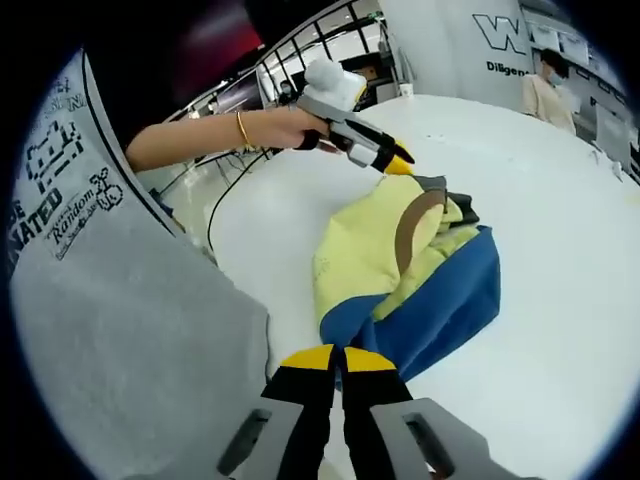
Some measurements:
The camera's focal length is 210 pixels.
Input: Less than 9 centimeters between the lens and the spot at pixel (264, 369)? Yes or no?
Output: no
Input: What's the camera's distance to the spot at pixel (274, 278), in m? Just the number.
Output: 0.315
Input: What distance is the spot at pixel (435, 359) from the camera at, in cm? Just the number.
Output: 16.4
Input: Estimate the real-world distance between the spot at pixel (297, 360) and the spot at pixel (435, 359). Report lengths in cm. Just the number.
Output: 14.5
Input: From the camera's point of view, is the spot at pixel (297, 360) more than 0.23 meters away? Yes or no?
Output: no
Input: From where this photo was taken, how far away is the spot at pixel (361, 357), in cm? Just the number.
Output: 9.5
